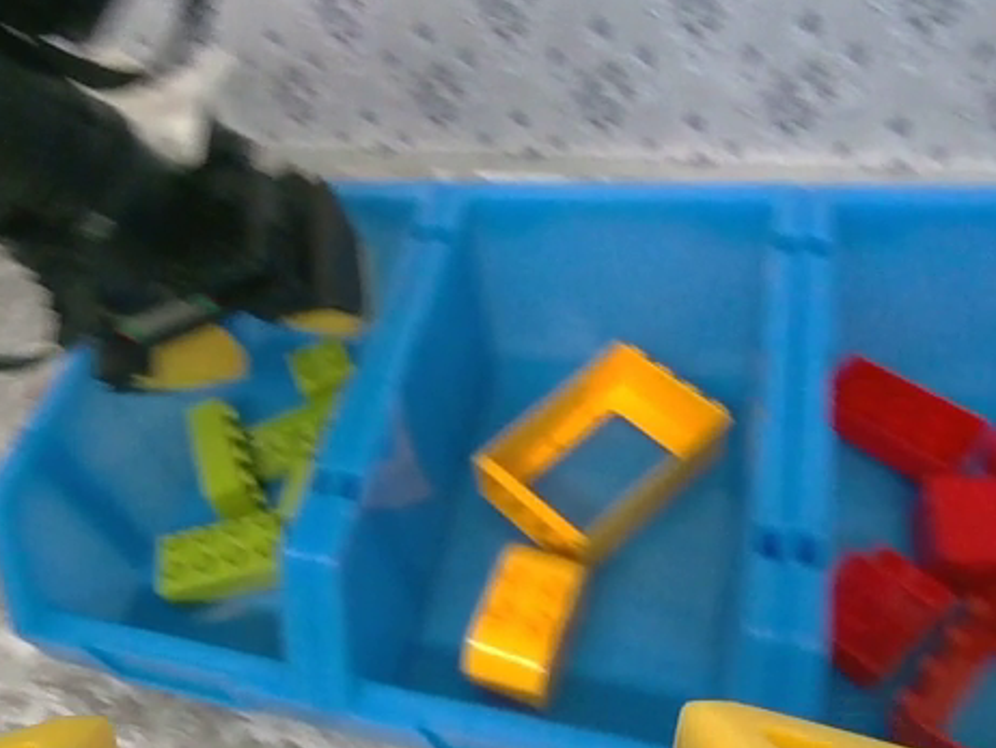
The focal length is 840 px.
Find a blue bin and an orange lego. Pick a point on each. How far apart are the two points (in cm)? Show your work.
Blue bin: pixel (947, 285), depth ≈ 35.0 cm
Orange lego: pixel (621, 386), depth ≈ 41.8 cm
Difference across the image ≈ 12.5 cm
Depth difference = 41.8 - 35.0 = 6.8 cm
Distance = sqrt(difference across the image^2 + depth difference^2) = sqrt(12.5^2 + 6.8^2) = 14.2 cm
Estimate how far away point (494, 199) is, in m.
0.382
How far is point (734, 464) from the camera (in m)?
0.382
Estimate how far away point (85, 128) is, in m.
0.247
